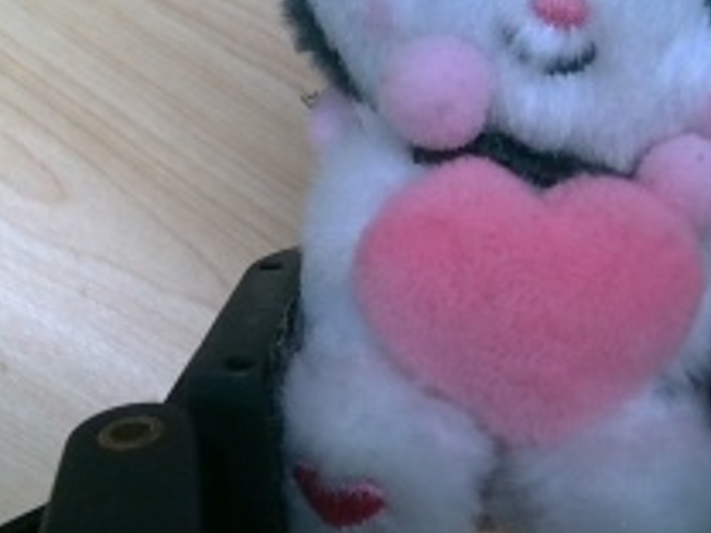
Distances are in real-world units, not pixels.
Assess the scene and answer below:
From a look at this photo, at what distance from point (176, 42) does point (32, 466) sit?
101 millimetres

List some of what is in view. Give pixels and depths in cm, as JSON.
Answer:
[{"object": "small plush toy", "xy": [552, 213], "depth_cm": 6.1}]

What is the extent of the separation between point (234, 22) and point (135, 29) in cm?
2.2

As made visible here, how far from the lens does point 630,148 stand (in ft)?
0.200

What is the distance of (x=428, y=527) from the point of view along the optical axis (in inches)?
2.65

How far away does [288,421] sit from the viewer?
2.94 inches

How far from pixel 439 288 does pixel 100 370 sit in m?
0.130

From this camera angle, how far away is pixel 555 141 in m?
0.062

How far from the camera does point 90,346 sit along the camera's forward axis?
173 mm

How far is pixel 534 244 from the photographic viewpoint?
0.060 m

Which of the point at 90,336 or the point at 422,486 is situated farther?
the point at 90,336

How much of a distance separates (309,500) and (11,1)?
0.491ft

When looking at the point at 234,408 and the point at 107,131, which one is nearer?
the point at 234,408

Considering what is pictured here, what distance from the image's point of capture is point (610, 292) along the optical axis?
59 mm

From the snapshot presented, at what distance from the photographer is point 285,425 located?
7.5 cm

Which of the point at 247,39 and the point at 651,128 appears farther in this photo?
the point at 247,39

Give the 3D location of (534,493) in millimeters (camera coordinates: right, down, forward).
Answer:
(16, 21, 66)

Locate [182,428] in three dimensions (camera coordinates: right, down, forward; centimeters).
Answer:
(-1.6, 1.5, 7.2)
